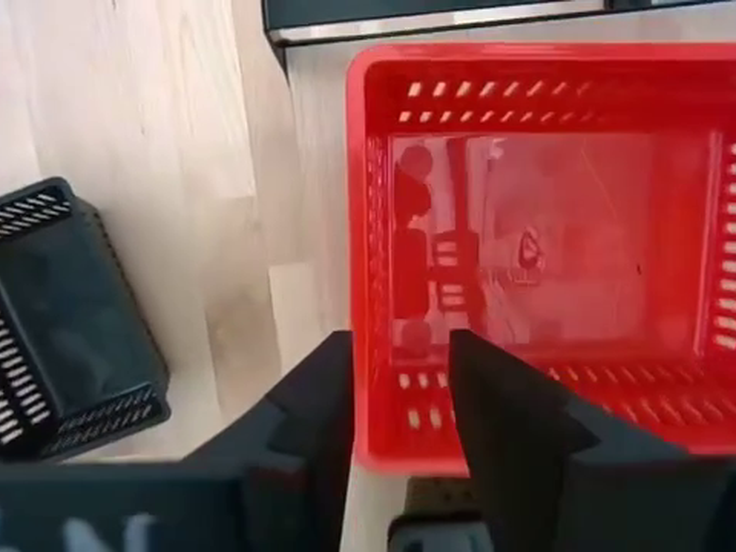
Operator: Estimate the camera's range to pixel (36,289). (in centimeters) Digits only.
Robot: 32.7
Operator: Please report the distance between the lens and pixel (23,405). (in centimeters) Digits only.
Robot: 31.3
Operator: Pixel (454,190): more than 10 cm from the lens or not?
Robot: Yes
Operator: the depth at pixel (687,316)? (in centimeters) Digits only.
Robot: 29.1
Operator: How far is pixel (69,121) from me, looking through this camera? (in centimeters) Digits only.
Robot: 29.6
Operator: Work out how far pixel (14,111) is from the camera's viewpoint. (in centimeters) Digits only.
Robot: 29.4
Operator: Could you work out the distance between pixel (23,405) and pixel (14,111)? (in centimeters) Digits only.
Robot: 18.6
